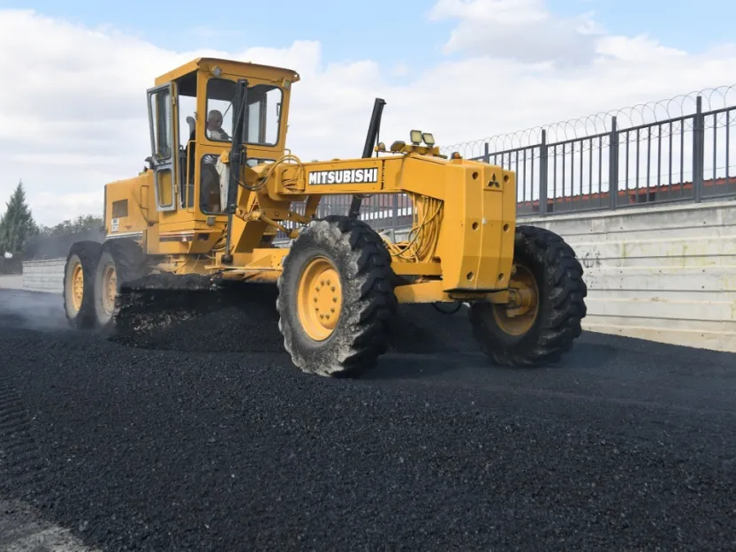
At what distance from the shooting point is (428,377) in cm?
615

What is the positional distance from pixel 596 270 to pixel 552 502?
649 cm

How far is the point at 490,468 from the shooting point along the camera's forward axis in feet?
12.0

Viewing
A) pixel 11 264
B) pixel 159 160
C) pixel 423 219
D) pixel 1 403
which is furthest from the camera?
pixel 11 264

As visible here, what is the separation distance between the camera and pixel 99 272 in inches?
397

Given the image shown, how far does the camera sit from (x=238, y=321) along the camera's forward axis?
800 centimetres

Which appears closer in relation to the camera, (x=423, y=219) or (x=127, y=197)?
(x=423, y=219)

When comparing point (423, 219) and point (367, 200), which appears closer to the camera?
point (423, 219)

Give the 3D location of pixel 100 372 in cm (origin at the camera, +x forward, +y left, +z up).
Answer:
(617, 195, -70)

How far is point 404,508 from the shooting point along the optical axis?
3.28m

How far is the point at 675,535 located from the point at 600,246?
264 inches

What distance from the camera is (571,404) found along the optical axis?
482cm

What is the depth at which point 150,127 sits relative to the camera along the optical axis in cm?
962

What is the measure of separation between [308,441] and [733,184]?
6108mm

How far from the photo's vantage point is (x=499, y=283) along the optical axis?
615 cm

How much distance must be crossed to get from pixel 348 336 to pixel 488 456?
7.29 feet

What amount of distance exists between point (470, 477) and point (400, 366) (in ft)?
10.2

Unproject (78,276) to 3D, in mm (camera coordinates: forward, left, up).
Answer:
(10854, 3714, 0)

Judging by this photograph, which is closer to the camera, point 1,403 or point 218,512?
point 218,512

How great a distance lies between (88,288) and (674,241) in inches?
263

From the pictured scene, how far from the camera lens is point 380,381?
582 centimetres

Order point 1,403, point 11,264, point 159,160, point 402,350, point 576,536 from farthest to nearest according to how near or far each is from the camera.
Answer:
point 11,264 > point 159,160 > point 402,350 > point 1,403 > point 576,536

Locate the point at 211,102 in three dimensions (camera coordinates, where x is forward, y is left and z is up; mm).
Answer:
(8885, 1640, 1816)
